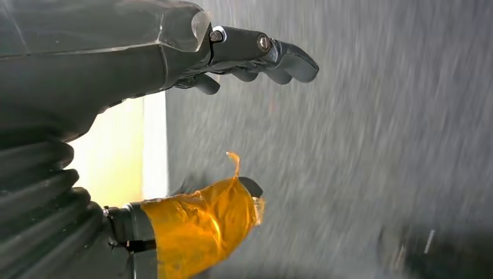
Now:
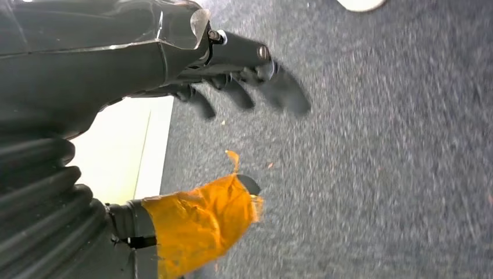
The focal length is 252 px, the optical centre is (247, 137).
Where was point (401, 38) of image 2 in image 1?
out of view
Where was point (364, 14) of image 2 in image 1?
out of view
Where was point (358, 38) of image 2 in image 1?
out of view
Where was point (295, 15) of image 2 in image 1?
out of view
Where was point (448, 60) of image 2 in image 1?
out of view
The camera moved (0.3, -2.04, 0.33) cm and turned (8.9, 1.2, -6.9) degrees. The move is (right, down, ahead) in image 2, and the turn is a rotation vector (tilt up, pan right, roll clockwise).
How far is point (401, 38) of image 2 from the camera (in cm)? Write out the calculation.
Match in image 1: out of view, so can't triangulate
Depth by eye: about 57.0 cm
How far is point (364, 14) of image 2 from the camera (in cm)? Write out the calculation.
Match in image 1: out of view, so can't triangulate
Depth by eye: about 64.3 cm
